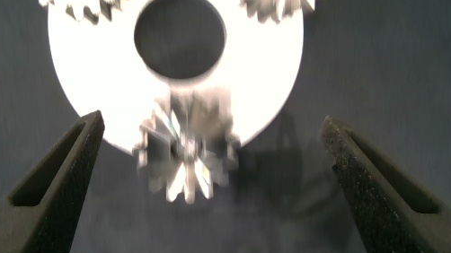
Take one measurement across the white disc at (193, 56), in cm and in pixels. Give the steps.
Physical size ≈ 13.5 cm
Opposite edges: (55, 68), (301, 48)
Size in pixels = √((301 - 55)² + (68 - 48)²) = 247 px
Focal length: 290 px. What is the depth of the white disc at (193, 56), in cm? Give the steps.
Distance from the camera = focal length × physical size / size in pixels = 290 × 13.5 / 247 = 15.9 cm
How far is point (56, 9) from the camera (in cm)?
14.7
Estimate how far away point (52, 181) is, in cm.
8.8
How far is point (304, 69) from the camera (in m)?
0.173
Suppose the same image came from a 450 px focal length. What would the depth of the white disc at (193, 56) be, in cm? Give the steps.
Distance from the camera = focal length × physical size / size in pixels = 450 × 13.5 / 247 = 24.6 cm
